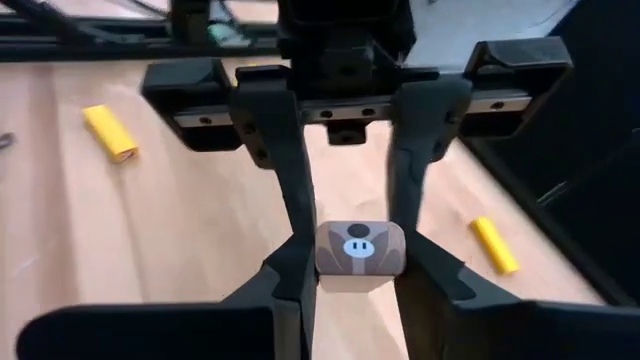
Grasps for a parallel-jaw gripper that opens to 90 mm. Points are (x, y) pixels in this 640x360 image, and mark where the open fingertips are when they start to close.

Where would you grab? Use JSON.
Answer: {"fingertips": [[87, 142], [132, 128]]}

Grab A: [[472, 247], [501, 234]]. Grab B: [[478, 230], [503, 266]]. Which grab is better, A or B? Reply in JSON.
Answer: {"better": "A", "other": "too_narrow"}

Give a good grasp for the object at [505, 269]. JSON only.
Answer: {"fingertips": [[466, 219], [515, 279]]}

